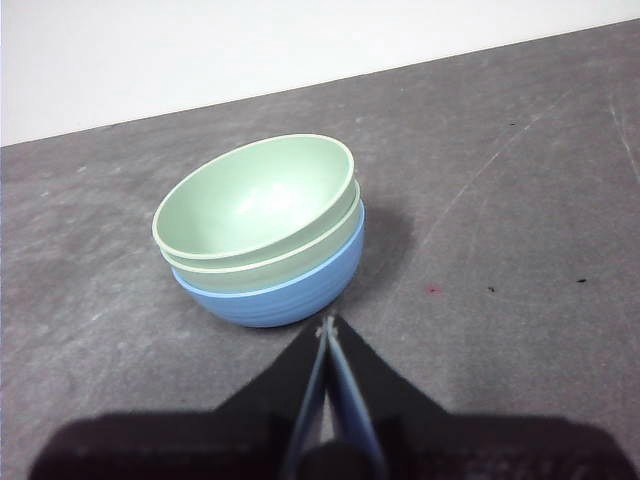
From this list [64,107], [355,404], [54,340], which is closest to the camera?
[355,404]

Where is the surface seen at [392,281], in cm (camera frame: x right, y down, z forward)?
(4.6, 3.0, 31.9)

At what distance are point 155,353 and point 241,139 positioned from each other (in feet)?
1.235

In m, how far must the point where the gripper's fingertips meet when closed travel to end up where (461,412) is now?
0.132

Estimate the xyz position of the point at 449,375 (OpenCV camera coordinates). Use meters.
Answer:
(0.066, 0.075, 0.247)

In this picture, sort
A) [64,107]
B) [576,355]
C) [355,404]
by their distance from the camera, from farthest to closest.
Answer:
1. [64,107]
2. [576,355]
3. [355,404]

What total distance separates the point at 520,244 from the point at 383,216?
4.49 inches

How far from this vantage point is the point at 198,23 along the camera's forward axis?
72.2cm

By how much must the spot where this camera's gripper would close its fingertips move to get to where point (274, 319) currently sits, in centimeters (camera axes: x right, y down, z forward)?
(-3.3, 2.4, 14.4)

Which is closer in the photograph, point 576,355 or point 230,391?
point 576,355

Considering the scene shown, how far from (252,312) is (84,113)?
75.4 cm

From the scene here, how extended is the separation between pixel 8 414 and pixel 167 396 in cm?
11.6

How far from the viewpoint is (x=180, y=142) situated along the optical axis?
67.4 centimetres

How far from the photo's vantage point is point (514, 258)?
0.306 meters

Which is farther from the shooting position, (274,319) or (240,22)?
(240,22)

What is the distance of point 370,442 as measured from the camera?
0.075 meters

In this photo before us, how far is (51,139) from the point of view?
33.93 inches

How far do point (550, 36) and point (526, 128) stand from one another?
0.317 m

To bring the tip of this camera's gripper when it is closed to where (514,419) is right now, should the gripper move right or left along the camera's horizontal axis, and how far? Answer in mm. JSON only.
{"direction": "right", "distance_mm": 24}

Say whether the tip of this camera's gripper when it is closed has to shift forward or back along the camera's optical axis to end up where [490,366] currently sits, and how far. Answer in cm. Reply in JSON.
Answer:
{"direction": "forward", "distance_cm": 11.1}

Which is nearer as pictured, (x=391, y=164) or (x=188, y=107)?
(x=391, y=164)

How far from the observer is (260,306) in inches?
10.42

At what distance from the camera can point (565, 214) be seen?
0.330 m

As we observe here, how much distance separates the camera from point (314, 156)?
12.83 inches

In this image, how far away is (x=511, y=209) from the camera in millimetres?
351

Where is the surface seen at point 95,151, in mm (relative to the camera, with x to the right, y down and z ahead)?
(-376, -141, 734)

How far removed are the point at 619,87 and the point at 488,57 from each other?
221mm
